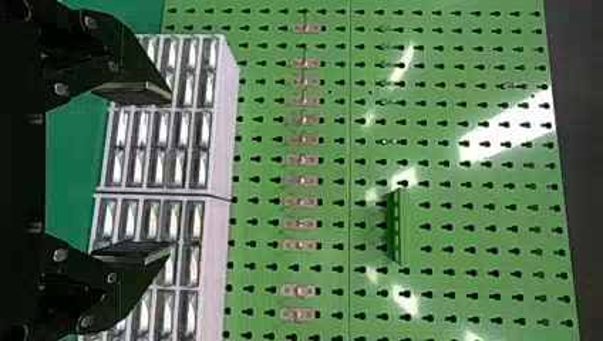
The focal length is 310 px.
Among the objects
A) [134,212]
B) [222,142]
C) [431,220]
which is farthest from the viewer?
[431,220]

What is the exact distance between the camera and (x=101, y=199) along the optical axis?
0.576 meters

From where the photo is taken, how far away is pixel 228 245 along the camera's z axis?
717mm

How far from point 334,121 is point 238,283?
44.6cm

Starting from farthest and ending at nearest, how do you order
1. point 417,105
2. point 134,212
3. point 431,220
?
point 417,105 > point 431,220 > point 134,212

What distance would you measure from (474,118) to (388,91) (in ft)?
0.706

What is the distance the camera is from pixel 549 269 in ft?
2.230

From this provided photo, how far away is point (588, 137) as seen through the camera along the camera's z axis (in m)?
0.787

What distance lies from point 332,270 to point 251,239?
19.9 centimetres

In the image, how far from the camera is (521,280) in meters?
0.678

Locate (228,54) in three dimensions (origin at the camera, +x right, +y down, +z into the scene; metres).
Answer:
(-0.164, -0.262, 0.674)

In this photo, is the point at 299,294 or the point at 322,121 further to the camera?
the point at 322,121

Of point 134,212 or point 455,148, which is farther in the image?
point 455,148

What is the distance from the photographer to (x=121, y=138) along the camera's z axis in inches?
23.49

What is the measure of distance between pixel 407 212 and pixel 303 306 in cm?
30.8

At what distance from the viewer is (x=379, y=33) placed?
0.784 meters

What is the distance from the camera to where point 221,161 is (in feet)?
2.117

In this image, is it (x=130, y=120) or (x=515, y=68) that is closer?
(x=130, y=120)

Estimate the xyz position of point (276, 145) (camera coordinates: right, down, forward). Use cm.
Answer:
(-6.3, -6.7, 74.4)

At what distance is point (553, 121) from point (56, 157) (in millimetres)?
1042

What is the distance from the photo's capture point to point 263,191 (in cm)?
72.7

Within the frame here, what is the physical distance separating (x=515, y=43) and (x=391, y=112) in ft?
1.213

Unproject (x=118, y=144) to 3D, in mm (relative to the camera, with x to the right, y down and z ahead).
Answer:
(-359, -57, 595)
